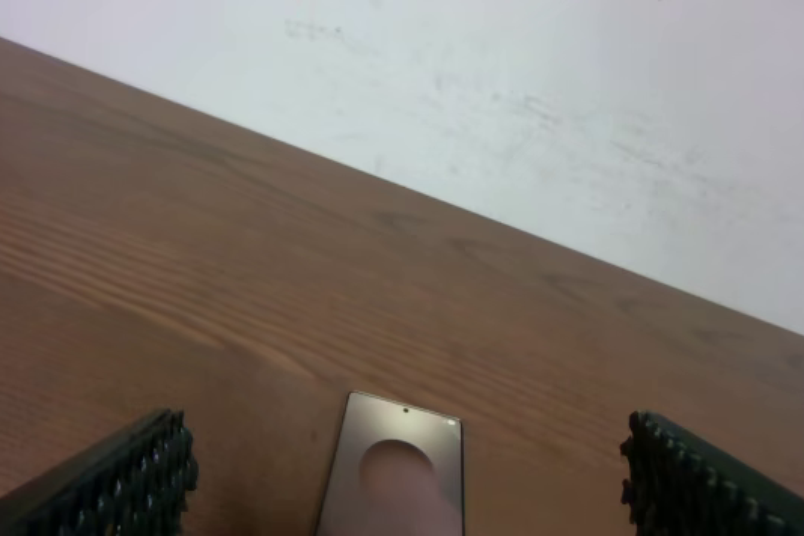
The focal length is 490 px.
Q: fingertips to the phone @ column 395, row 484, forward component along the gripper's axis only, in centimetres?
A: ~12.0 cm
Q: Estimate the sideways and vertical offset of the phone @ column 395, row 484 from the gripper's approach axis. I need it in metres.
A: left: 0.014 m, then down: 0.157 m
